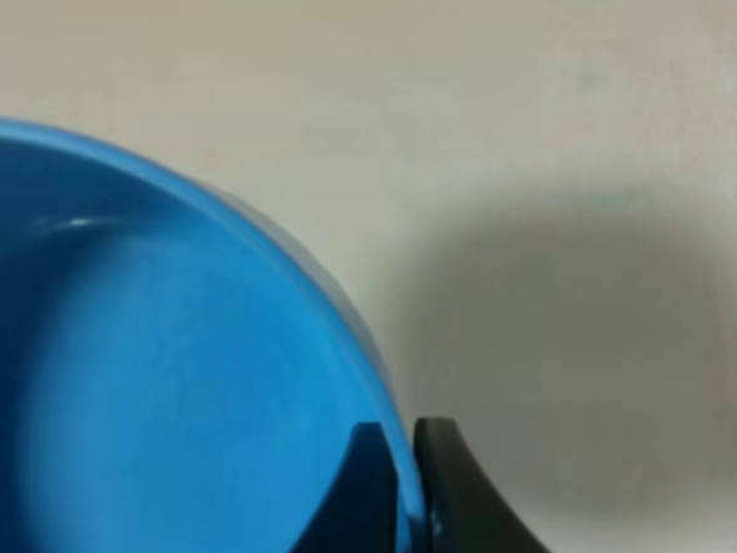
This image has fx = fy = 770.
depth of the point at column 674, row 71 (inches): 10
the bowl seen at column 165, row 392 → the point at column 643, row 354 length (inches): 7
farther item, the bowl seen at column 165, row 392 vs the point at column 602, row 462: point at column 602, row 462
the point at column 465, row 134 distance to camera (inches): 10
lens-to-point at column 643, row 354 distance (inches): 10
